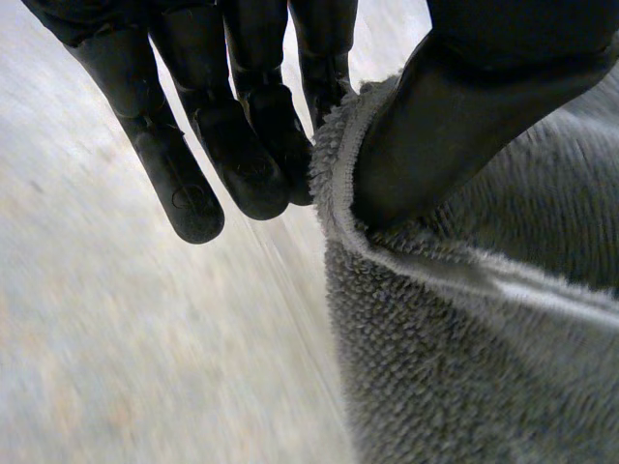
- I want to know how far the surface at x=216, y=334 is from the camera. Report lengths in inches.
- Somewhere near 19.8 in.
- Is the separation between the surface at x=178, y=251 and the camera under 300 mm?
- no
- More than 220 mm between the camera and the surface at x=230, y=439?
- yes
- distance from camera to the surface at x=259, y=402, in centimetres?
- It's roughly 48.5 cm from the lens.
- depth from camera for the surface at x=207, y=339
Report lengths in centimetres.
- That's 49.9 cm.
